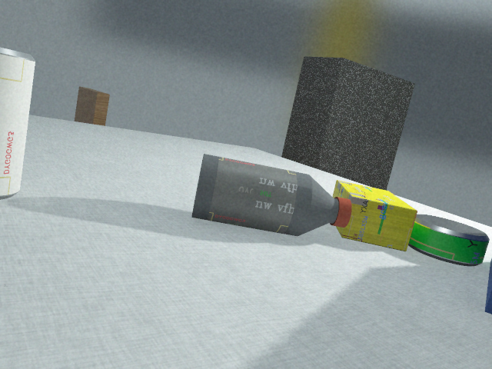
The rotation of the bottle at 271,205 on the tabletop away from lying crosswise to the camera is 5 deg.
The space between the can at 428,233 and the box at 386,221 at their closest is 8 mm.
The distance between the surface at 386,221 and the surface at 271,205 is 144 mm.
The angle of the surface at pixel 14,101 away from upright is 0 deg.
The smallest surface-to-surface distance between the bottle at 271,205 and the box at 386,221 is 12 mm.
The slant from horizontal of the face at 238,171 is 40 deg.
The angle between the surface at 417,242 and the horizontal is 90 deg.
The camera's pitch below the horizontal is 10 deg.
